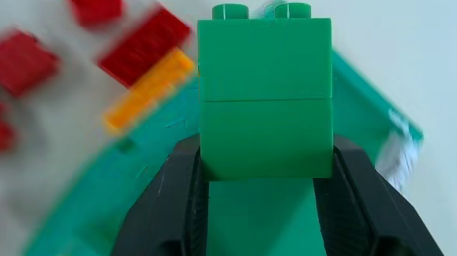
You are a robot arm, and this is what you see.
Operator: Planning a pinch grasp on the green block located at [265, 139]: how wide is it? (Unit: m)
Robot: 0.019m.
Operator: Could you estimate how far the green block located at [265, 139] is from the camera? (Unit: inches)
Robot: 3.0in.
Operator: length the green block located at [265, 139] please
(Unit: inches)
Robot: 1.3in.
